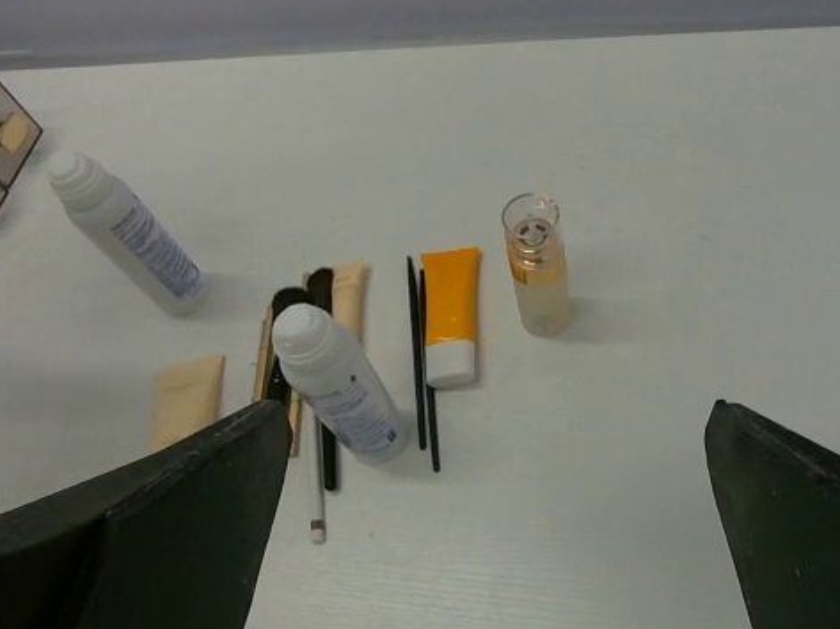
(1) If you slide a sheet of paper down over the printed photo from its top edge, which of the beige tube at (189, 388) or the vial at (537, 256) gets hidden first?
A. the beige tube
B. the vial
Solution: B.
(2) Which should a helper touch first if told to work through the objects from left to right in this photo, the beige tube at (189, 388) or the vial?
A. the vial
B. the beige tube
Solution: B.
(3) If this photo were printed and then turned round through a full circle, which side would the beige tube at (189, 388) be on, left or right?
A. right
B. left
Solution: B.
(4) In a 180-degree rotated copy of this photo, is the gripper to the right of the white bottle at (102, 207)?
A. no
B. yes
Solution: A.
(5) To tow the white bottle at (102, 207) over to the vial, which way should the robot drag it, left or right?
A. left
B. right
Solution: B.
